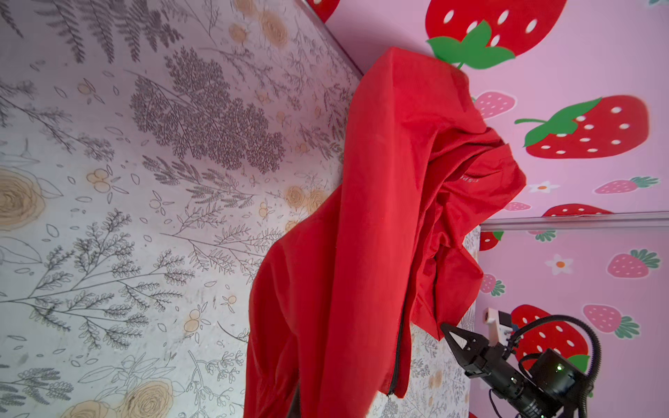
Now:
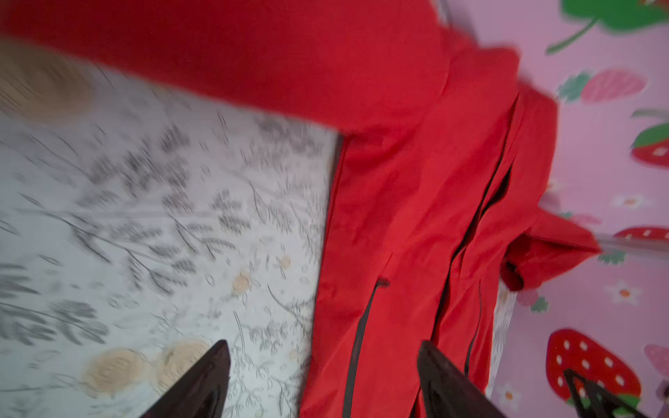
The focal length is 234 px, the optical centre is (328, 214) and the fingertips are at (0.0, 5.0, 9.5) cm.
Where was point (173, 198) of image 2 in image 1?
[121, 266]
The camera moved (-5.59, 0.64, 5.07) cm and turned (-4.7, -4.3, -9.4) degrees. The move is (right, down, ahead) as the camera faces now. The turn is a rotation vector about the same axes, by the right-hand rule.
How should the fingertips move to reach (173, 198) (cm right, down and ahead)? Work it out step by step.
Same point in image 1: (121, 266)
Lens distortion: small
Corrected for the turn = (121, 266) rotated by (4.7, 4.3, 9.4) degrees = (148, 213)
Disparity in x = 148 - 173 = -25 px
Pixels from centre = 148 - 328 = -180 px
Depth = (focal length * move right - pixels from centre * move ahead) / disparity = (234 * (-5.59) - (-180) * 5.07) / (-25) = (-1308.06 - (-912.6)) / (-25) = -395.46 / (-25) = 15.8 cm
Right of the camera = (x - centre x) * depth / focal length = (173 - 328) * 15.8 / 234 = -10.5 cm
Down from the camera = (y - centre y) * depth / focal length = (198 - 214) * 15.8 / 234 = -1.1 cm
From the fingertips = (right, down, depth) - fingertips = (-10.5, -1.1, 15.8) - (0.0, 5.0, 9.5) = (-10.5, -6.1, 6.3) cm
Between the fingers? no
